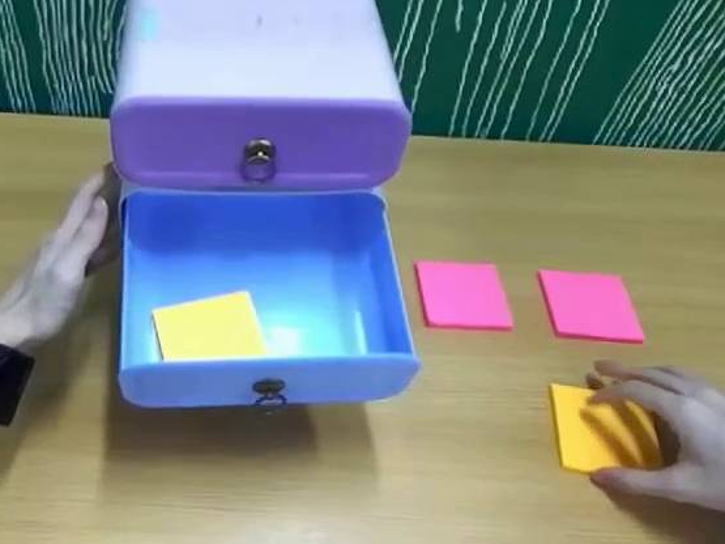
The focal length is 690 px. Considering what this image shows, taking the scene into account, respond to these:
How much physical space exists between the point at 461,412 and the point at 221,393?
0.711 ft

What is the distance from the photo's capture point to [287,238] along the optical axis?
562 mm

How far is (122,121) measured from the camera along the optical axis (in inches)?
17.36

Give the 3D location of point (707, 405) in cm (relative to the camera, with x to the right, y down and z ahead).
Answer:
(22.5, 9.0, 51.5)

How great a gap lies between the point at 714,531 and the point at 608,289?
0.749 feet

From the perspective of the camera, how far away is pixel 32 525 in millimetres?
441

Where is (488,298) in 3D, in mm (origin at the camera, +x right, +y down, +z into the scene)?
(112, 25, 669)

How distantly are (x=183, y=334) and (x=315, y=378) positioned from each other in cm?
10.3

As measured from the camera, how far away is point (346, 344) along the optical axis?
0.514 m

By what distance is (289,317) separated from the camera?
0.520m

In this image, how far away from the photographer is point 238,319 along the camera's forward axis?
50.7 centimetres

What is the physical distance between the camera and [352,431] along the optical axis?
549 mm

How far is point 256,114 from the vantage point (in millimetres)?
457

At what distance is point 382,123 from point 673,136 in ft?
1.823

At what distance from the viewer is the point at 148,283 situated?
505 millimetres

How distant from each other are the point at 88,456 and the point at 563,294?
1.476 ft

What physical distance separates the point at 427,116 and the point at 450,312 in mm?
302

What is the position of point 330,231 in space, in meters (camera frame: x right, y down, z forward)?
(-0.027, -0.032, 0.572)
